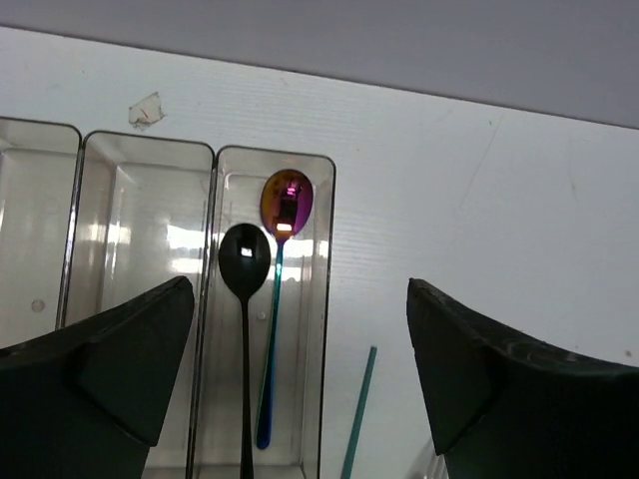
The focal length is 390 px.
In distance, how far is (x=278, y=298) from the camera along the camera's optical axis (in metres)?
0.304

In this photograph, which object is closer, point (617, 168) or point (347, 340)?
point (347, 340)

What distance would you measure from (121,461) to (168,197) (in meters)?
0.229

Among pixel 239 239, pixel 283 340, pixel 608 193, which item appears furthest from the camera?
pixel 608 193

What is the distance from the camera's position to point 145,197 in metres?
0.294

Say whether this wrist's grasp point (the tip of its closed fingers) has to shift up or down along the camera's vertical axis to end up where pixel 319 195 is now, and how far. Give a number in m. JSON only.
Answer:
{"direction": "up", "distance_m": 0.055}

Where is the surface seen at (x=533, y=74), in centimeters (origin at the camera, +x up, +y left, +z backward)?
(13.3, -17.5, -30.6)

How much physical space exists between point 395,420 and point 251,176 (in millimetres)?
225

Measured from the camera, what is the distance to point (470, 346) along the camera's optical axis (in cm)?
8.7

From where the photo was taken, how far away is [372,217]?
12.78 inches

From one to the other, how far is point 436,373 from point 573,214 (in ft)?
1.078

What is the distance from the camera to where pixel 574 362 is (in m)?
0.070

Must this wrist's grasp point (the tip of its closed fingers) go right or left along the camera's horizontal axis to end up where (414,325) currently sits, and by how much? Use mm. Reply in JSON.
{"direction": "right", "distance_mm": 41}

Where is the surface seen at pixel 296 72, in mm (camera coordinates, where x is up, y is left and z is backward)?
(142, 13, -324)

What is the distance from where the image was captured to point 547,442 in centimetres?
6.1

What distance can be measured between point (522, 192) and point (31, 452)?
380 mm

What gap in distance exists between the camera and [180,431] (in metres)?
0.284

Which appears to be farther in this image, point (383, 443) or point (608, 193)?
point (608, 193)

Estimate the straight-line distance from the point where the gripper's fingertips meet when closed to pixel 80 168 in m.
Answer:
0.169

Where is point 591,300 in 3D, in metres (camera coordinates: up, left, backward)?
(-0.053, -0.255, -0.354)

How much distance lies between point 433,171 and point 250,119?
161mm

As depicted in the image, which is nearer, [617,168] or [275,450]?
[275,450]

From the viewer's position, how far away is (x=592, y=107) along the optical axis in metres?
0.348

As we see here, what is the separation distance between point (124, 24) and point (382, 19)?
0.183 metres

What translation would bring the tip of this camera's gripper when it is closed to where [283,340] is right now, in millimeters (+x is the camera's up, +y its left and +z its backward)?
(-59, 17, -154)

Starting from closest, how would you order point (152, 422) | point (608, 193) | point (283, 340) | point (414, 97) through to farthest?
point (152, 422), point (283, 340), point (414, 97), point (608, 193)

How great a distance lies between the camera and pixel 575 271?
1.161ft
